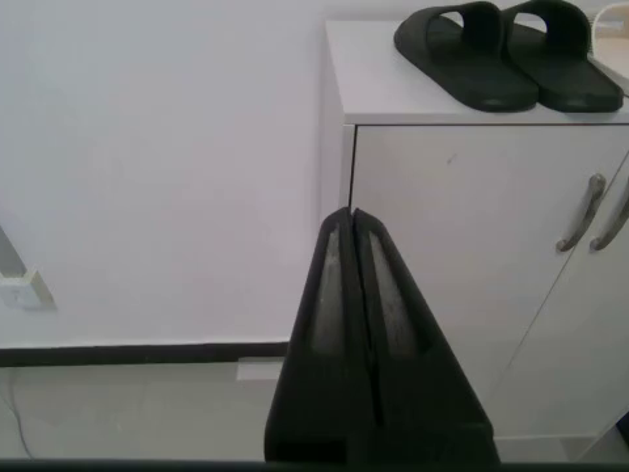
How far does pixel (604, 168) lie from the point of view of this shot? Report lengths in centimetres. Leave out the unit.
36.6
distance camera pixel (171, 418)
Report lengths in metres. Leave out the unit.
0.867
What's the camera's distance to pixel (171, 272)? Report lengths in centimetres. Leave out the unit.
77.8
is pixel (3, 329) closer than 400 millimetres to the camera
Nope
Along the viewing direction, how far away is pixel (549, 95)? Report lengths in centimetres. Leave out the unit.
32.9
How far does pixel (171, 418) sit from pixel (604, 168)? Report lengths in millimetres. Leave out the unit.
859
